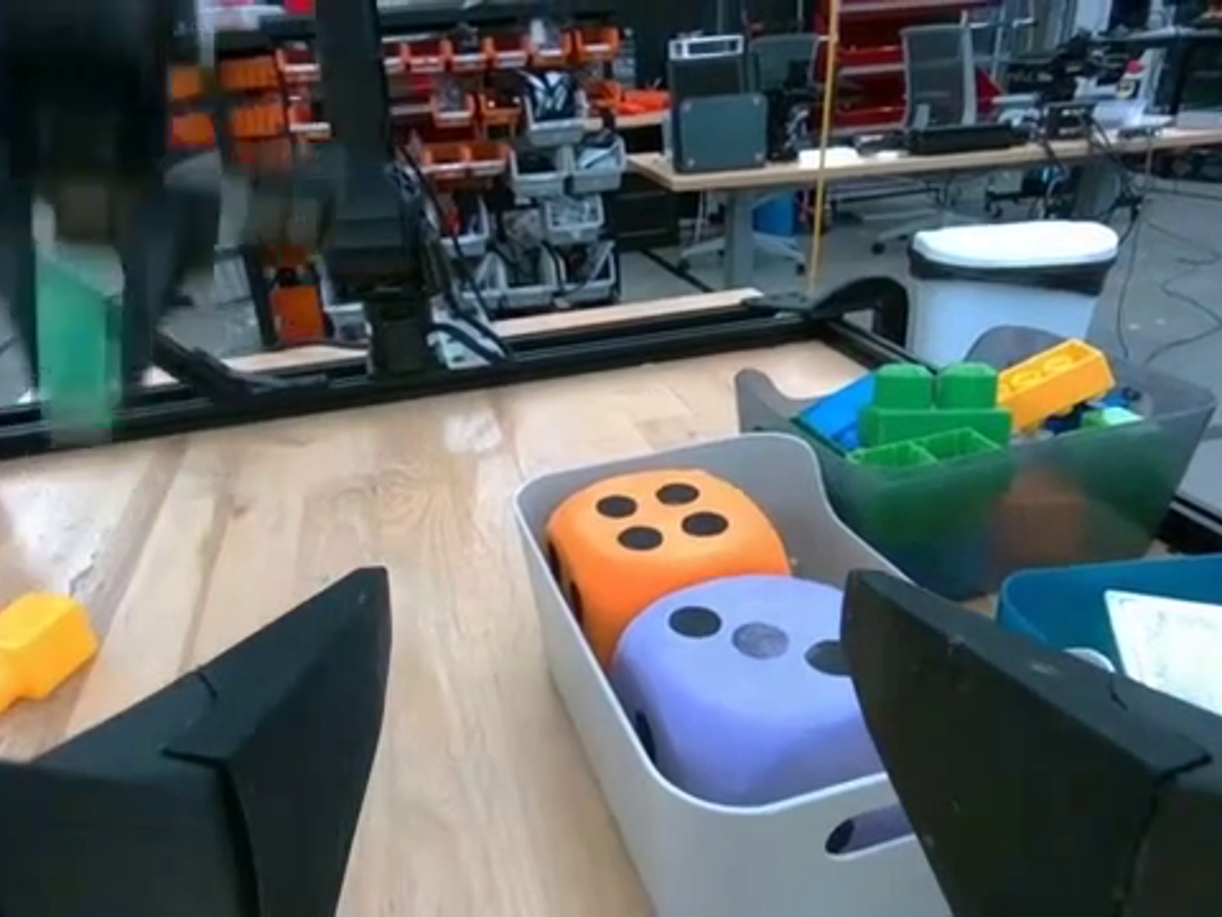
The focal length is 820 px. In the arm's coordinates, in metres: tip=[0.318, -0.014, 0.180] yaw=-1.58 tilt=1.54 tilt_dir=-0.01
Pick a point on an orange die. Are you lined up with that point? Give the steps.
Orange die: pixel (673, 546)
Spot straight below the gripper: below the image
Error right in the image ≈ 0.027 m
Error up in the image ≈ 0.170 m
Image right, in the arm's axes = (cos(yaw), sin(yaw)) = (cos(-1.58), sin(-1.58)) = (-0.009, -1.000)
Image up, in the arm's axes = (-sin(yaw), cos(yaw)) = (1.000, -0.009)
Move = error right × image right + error up × image up = 0.027 × (-0.009, -1.000) + 0.170 × (1.000, -0.009) = (0.170, -0.029) m
Goal = tip + move = (0.318, -0.014) + (0.170, -0.029) = (0.488, -0.043) m
Distance to move = √(0.170² + (-0.029)²) = 0.172 m
Lined up (within 0.02 m)? 0.172 ≥ 0.02, so no
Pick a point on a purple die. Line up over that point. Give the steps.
Purple die: pixel (744, 689)
Spot straight below the gripper: below the image
Error right in the image ≈ 0.036 m
Error up in the image ≈ 0.093 m
Image right, in the arm's axes = (cos(yaw), sin(yaw)) = (cos(-1.58), sin(-1.58)) = (-0.009, -1.000)
Image up, in the arm's axes = (-sin(yaw), cos(yaw)) = (1.000, -0.009)
Move = error right × image right + error up × image up = 0.036 × (-0.009, -1.000) + 0.093 × (1.000, -0.009) = (0.093, -0.037) m
Goal = tip + move = (0.318, -0.014) + (0.093, -0.037) = (0.411, -0.051) m
Distance to move = √(0.093² + (-0.037)²) = 0.100 m
Lined up already (within 0.02 m)? 0.100 ≥ 0.02, so no
